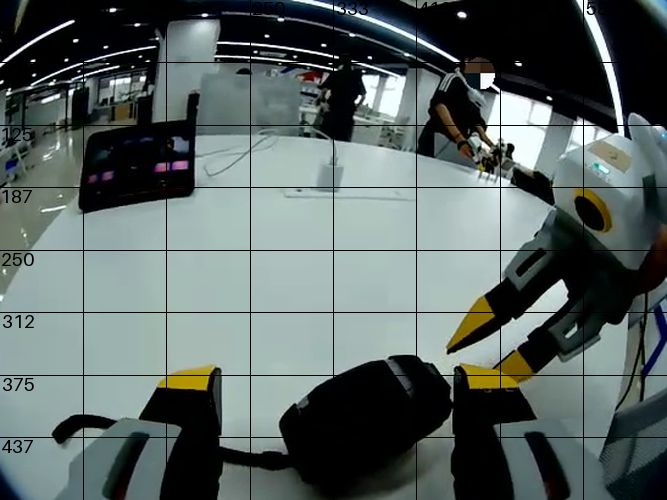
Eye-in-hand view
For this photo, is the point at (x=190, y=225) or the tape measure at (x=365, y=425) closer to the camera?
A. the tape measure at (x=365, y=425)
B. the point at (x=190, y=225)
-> A. the tape measure at (x=365, y=425)
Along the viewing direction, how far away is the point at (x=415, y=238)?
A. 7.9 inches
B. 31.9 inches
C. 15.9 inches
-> C. 15.9 inches
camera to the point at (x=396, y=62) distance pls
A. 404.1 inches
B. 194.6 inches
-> B. 194.6 inches
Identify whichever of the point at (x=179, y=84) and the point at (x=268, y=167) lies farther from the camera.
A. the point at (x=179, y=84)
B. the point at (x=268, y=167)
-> A. the point at (x=179, y=84)
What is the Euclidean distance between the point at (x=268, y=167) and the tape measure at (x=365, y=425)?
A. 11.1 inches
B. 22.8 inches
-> B. 22.8 inches
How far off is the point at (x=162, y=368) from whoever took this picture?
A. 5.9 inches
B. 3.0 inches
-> A. 5.9 inches
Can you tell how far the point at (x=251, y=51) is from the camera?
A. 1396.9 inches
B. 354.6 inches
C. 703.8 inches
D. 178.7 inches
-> D. 178.7 inches
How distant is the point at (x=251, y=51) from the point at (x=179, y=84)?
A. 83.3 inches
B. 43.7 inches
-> A. 83.3 inches
